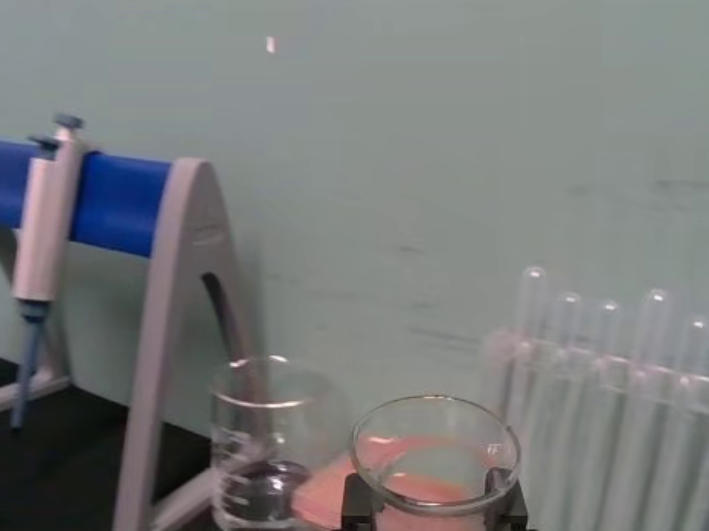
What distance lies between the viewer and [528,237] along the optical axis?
39.5 cm

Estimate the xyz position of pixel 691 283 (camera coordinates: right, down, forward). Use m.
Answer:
(0.203, 0.010, 0.346)

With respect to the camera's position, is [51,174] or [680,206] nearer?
[680,206]

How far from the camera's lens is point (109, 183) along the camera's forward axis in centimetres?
45.7

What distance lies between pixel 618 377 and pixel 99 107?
51.3cm

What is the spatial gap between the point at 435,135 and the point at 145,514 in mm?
336

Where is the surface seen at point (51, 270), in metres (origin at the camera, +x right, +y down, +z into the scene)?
(-0.220, 0.005, 0.455)

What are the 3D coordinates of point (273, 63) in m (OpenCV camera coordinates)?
(-0.061, -0.155, 0.480)

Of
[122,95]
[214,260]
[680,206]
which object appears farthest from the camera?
[122,95]

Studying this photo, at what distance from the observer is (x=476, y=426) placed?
15.7 cm

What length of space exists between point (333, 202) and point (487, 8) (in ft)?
0.576

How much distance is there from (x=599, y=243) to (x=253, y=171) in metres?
0.282

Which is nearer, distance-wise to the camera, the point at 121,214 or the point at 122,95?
the point at 121,214

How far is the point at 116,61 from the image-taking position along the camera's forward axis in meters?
0.570

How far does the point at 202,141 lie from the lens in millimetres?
533

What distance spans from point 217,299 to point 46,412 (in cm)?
28.3

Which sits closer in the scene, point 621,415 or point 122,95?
point 621,415

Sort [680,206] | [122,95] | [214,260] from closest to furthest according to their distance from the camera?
[680,206] < [214,260] < [122,95]

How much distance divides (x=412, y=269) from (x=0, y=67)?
0.504m

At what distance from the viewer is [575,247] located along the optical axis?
0.379 m

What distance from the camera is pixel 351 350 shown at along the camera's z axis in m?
0.486

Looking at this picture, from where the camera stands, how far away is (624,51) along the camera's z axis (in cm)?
34.7

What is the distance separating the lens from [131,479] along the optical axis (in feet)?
1.377
